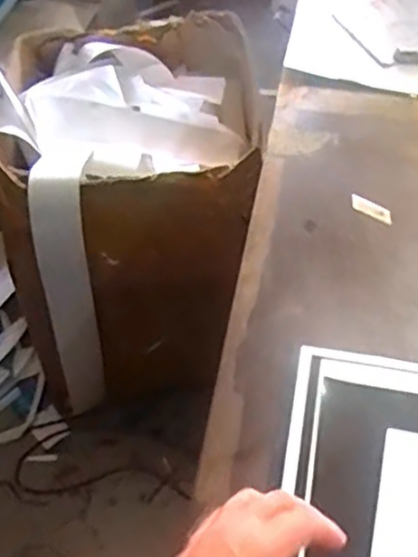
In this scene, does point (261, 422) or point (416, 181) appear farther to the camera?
point (416, 181)

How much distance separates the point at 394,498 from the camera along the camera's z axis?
0.52m

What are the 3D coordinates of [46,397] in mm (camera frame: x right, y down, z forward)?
(-343, 252, 1494)

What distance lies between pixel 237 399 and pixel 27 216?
2.345 feet

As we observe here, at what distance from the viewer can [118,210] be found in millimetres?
1167

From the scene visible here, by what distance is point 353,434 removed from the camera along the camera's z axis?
0.55m

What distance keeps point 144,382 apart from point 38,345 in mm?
235

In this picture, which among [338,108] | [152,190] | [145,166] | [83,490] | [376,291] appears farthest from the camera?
[83,490]

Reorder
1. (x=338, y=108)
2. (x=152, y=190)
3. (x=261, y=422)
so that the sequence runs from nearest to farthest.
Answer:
(x=261, y=422) → (x=338, y=108) → (x=152, y=190)

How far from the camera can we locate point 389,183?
2.440 ft

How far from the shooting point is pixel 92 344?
139.3 centimetres

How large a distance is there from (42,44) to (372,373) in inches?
45.89

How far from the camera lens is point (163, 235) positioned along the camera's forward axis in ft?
3.96

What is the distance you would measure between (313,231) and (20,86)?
37.97 inches

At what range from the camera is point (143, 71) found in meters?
1.44

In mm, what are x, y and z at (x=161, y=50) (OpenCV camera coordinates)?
(-103, -495, 1507)

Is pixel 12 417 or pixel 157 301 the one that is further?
pixel 12 417

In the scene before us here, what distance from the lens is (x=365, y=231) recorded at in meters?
0.70

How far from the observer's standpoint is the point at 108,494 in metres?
1.44

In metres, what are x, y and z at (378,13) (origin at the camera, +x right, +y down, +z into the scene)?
(0.238, -0.372, 0.961)

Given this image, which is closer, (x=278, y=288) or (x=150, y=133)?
(x=278, y=288)

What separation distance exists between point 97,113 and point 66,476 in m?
0.75

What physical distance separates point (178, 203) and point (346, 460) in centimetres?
69.5
